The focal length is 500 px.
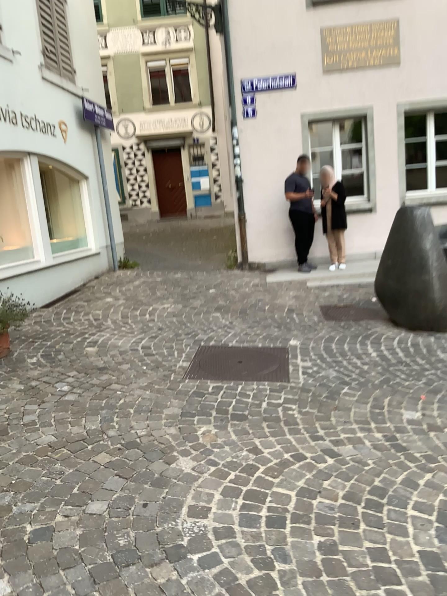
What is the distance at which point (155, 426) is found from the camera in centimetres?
307

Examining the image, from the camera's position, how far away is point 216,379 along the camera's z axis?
3.78 m

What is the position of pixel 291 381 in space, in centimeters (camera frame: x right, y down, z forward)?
(50, 64, 372)

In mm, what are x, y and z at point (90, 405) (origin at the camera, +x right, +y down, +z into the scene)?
(-900, 733, 3355)

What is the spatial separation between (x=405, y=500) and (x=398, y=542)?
307 mm

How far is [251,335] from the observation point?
4.76 m

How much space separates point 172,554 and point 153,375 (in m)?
1.97

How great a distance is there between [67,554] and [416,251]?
3892 mm

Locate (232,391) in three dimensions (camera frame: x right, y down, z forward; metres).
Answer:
(0.06, 0.68, 3.58)

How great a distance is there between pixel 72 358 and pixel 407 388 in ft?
8.83

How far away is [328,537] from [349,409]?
125 centimetres

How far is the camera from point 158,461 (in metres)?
2.68

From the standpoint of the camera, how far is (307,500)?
2.34 meters

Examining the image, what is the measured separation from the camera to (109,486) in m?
2.44

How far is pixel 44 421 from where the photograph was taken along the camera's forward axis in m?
3.12

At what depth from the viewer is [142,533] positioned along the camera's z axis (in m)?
2.12

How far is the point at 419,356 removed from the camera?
416cm

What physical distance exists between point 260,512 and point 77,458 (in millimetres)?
1058
